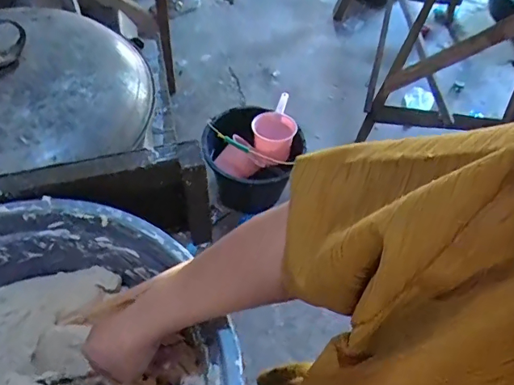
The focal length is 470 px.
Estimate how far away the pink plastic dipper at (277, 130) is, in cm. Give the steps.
Opposite edges: (284, 92), (283, 161)
True size ≈ 22.9 cm
Size in the image = √((284 - 283)² + (161 - 92)²) = 69 px
Distance from the camera = focal length · true size / size in the image = 470 · 22.9 / 69 = 156.0 cm
